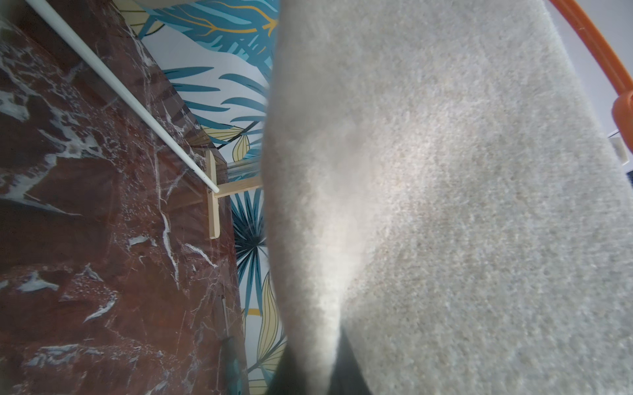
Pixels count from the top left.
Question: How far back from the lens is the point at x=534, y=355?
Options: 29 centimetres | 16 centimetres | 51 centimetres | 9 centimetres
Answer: 9 centimetres

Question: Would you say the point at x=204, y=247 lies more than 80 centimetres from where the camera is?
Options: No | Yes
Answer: No

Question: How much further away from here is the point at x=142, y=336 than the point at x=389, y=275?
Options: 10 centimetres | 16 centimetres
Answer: 16 centimetres

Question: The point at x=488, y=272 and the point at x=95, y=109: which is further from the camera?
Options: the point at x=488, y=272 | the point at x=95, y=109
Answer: the point at x=95, y=109

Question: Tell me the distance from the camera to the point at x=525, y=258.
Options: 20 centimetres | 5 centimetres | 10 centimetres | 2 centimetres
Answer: 10 centimetres

